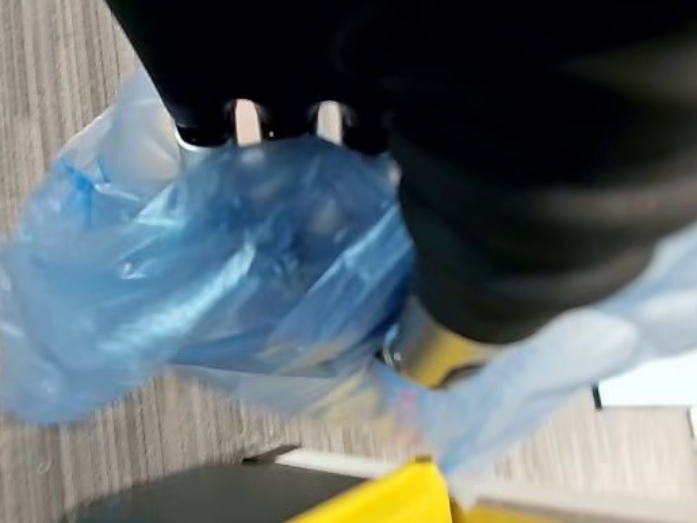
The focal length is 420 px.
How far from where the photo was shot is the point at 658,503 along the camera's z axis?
1.334ft

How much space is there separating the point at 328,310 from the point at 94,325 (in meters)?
0.077

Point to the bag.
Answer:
(200, 268)

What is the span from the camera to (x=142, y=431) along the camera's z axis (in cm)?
64.5

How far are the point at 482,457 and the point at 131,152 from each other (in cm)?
16.5

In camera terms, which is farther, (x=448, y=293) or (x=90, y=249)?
(x=90, y=249)

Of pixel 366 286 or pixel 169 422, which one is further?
pixel 169 422

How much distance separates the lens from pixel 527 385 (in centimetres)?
14.2

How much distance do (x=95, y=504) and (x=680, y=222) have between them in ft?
2.449

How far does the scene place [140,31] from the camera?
0.256ft

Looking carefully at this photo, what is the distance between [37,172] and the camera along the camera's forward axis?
25.31 inches

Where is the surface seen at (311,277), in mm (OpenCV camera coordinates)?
(-10, 5, 119)

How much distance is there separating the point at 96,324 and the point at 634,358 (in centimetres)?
17.8

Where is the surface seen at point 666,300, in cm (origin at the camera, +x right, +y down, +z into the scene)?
(10.3, 1.3, 13.4)

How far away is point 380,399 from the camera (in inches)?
5.88

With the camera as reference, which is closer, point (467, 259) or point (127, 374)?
point (467, 259)

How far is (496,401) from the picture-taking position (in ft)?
0.480

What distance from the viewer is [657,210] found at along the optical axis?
4.8cm
